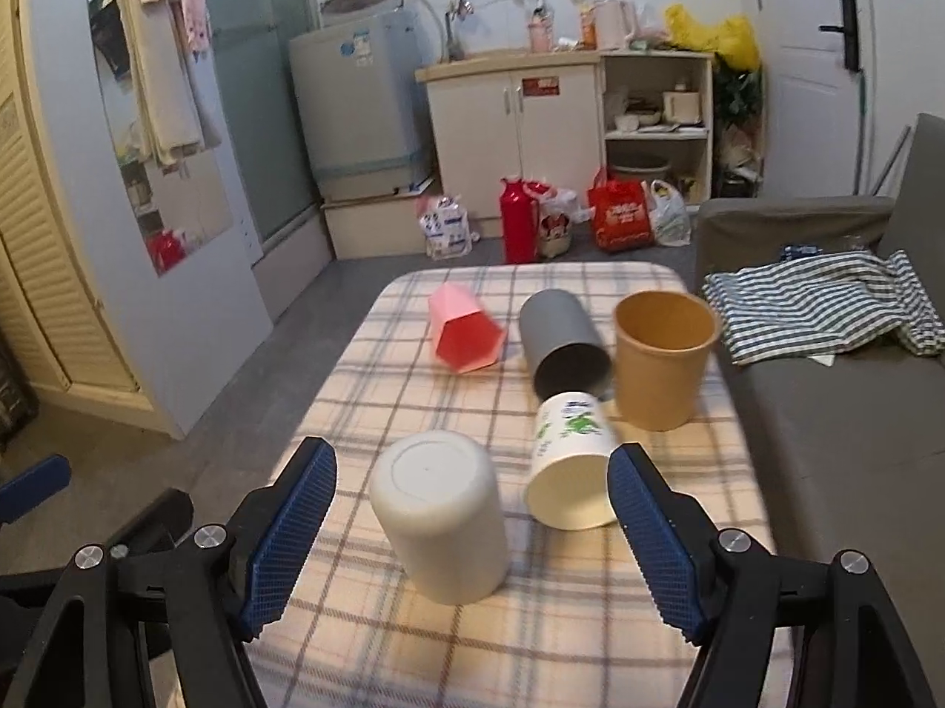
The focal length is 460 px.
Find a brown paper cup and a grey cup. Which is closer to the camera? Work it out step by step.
Brown paper cup: at (663, 358), depth ~ 30.4 cm
Grey cup: at (563, 340), depth ~ 36.0 cm
Depths: 30.4 < 36.0
Closer to the camera: brown paper cup
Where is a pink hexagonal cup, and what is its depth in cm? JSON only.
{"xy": [463, 329], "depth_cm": 43.1}
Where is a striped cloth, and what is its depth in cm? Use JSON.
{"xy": [823, 295], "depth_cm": 71.7}
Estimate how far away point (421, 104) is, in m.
1.912
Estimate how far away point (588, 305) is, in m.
0.521
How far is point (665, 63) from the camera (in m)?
1.662
